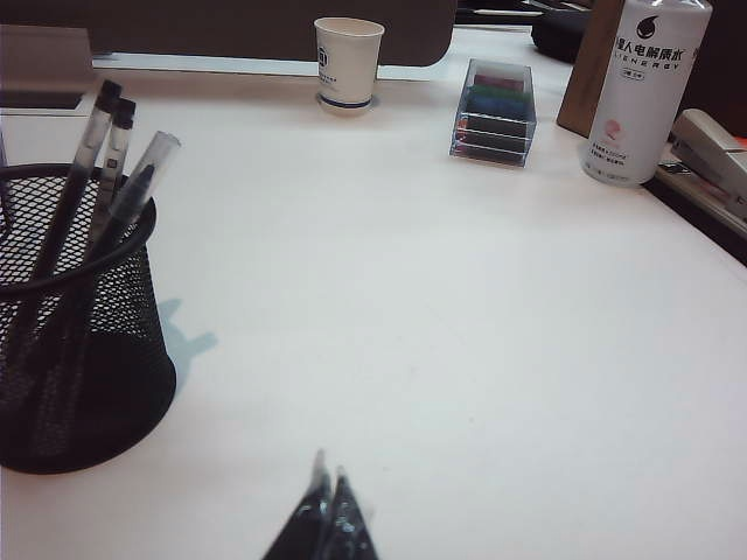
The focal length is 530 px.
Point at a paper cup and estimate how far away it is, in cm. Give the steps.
Pixel: (348, 41)
Edges: (319, 65), (376, 65)
Span in pixels = 376 - 319 = 57 px
Physical span ≈ 6.0 cm
Depth = focal length · physical span / span in pixels = 530 · 6.0 / 57 = 55.8 cm
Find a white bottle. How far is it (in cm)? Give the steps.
Pixel: (660, 32)
Edges: (607, 75), (680, 99)
Span in pixels = √((680 - 607)² + (99 - 75)²) = 77 px
Physical span ≈ 6.3 cm
Depth = focal length · physical span / span in pixels = 530 · 6.3 / 77 = 43.4 cm
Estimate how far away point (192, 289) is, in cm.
32.1
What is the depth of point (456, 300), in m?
0.338
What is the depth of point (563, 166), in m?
0.527
